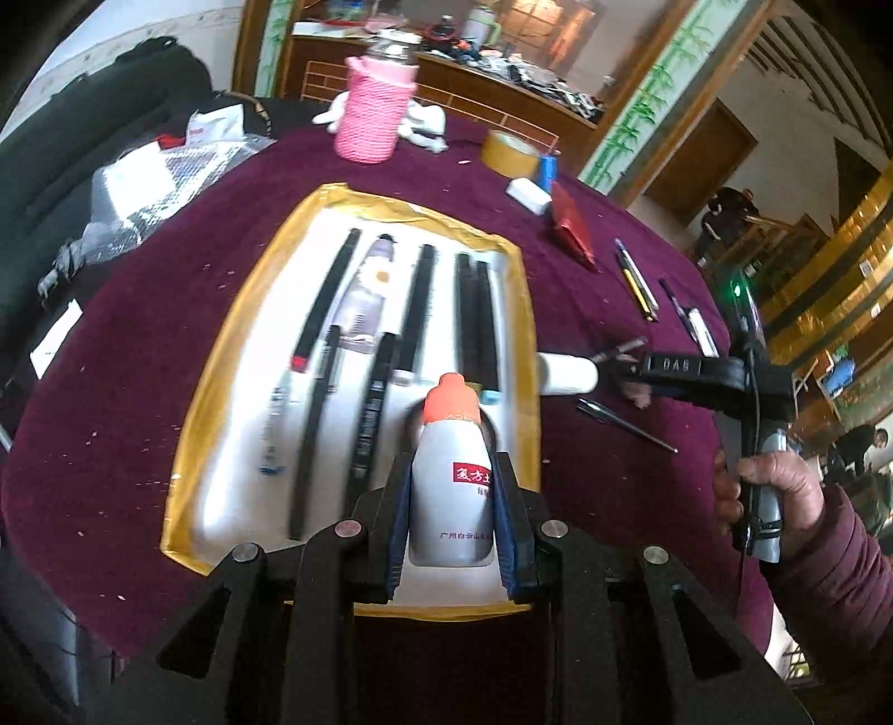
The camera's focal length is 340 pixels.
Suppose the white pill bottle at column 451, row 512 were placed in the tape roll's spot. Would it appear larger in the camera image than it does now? no
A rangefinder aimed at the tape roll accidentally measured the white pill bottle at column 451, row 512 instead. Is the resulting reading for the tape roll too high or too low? too low
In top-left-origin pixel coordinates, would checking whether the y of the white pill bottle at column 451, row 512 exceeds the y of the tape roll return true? yes
